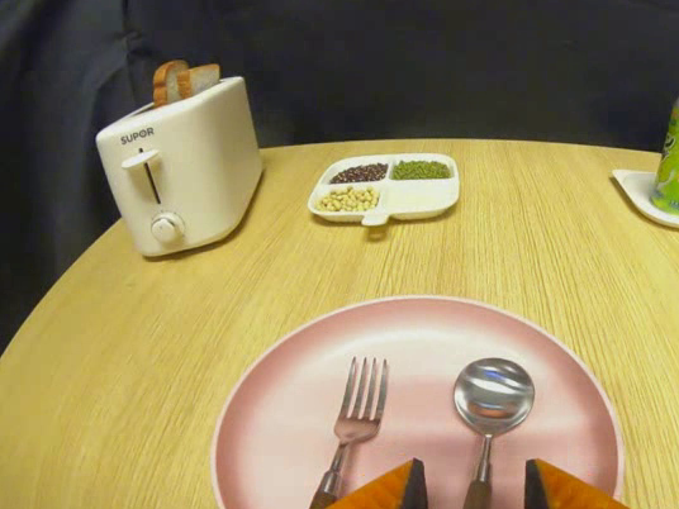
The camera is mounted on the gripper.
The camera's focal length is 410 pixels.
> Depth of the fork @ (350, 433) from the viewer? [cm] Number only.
20.4
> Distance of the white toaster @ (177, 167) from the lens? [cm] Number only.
36.3
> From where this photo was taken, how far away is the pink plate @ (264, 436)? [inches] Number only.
8.2
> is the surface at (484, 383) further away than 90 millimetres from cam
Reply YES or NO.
YES
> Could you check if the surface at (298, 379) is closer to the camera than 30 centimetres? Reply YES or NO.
YES
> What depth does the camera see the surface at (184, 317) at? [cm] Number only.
33.6
